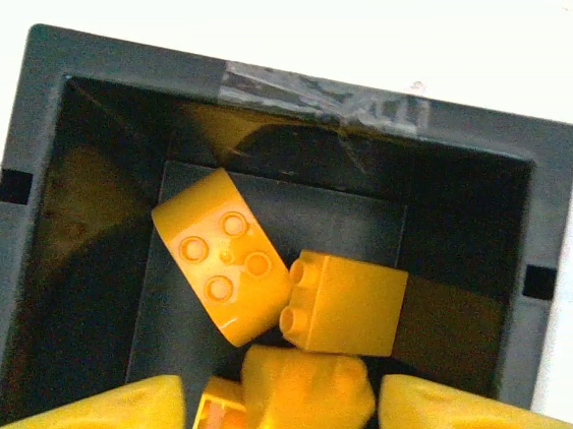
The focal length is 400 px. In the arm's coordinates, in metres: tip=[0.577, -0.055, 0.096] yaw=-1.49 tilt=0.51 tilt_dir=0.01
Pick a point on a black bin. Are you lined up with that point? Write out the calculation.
Black bin: pixel (51, 122)
Going straight down, the gripper lands at: (278, 364)
Gap right in the image ≈ -0.047 m
Gap up in the image ≈ 0.061 m
Image right, in the arm's axes = (cos(yaw), sin(yaw)) = (cos(-1.49), sin(-1.49)) = (0.081, -0.997)
Image up, in the arm's axes = (-sin(yaw), cos(yaw)) = (0.997, 0.081)
Move = gap right * image right + gap up * image up = -0.047 * (0.081, -0.997) + 0.061 * (0.997, 0.081) = (0.057, 0.052) m
Goal = tip + move = (0.577, -0.055) + (0.057, 0.052) = (0.634, -0.003) m
Distance to move = sqrt(0.057^2 + 0.052^2) = 0.077 m
Lined up (within 0.02 m)? 0.077 >= 0.02, so no
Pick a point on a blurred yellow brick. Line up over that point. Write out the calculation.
Blurred yellow brick: pixel (305, 395)
Going straight down, the gripper lands at: (278, 364)
Gap right in the image ≈ 0.008 m
Gap up in the image ≈ -0.008 m
Image right, in the arm's axes = (cos(yaw), sin(yaw)) = (cos(-1.49), sin(-1.49)) = (0.081, -0.997)
Image up, in the arm's axes = (-sin(yaw), cos(yaw)) = (0.997, 0.081)
Move = gap right * image right + gap up * image up = 0.008 * (0.081, -0.997) + (-0.008) * (0.997, 0.081) = (-0.007, -0.009) m
Goal = tip + move = (0.577, -0.055) + (-0.007, -0.009) = (0.570, -0.064) m
Distance to move = sqrt((-0.007)^2 + (-0.009)^2) = 0.011 m
Already lined up (within 0.02 m)? 0.011 < 0.02, so yes
